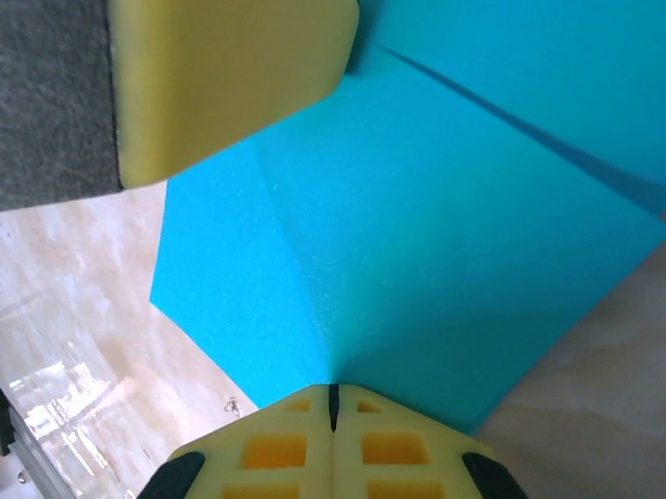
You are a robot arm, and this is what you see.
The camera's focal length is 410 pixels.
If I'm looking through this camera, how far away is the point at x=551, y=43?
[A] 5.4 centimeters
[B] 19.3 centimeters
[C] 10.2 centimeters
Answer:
[A]
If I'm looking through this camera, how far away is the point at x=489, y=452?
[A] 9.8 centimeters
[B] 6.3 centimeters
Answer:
[B]
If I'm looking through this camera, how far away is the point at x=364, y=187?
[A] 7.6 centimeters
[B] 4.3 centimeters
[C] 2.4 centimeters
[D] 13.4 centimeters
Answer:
[A]
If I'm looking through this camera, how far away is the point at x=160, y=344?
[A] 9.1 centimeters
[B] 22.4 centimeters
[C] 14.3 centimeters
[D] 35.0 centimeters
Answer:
[C]
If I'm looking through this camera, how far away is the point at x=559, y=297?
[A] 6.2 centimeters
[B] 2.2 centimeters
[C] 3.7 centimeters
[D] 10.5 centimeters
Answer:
[A]
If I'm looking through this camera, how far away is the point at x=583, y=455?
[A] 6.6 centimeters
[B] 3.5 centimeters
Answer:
[A]
